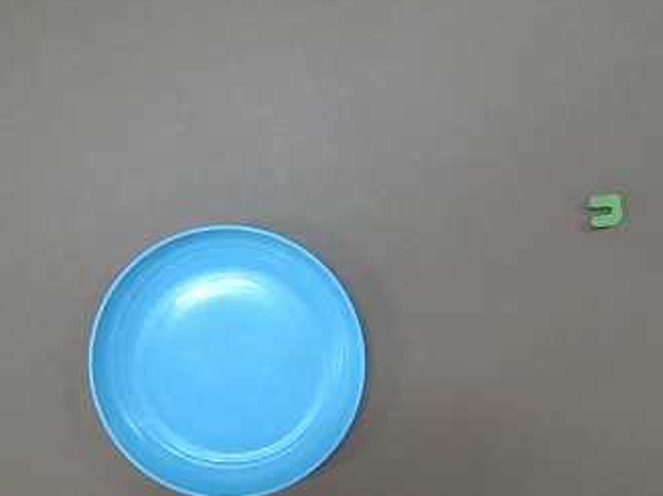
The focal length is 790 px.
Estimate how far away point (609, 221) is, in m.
0.585
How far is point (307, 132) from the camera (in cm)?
58.6
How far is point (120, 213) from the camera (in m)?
0.585
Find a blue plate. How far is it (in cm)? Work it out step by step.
Pixel: (228, 341)
Endpoints: (90, 362), (363, 362)
Span in pixels = 363 - 90 = 273 px
True span ≈ 19.7 cm
Distance = focal length × true span / span in pixels = 790 × 19.7 / 273 = 57.0 cm
